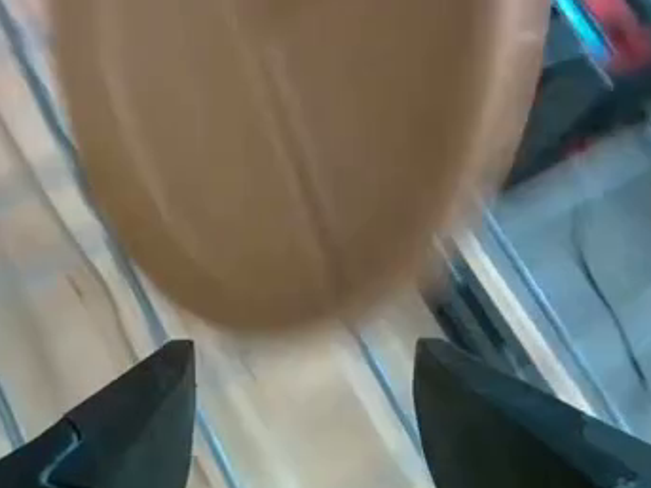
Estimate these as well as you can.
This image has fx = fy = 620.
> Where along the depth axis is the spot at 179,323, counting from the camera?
10.7 inches
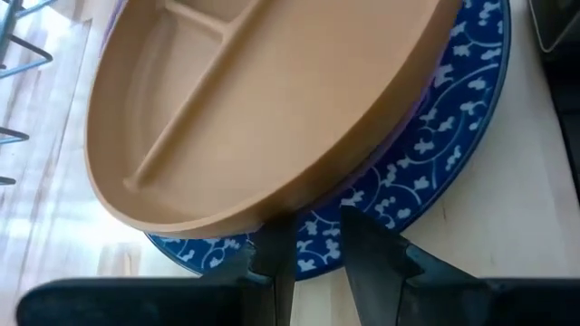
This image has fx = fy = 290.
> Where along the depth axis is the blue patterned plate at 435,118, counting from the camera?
4.3 inches
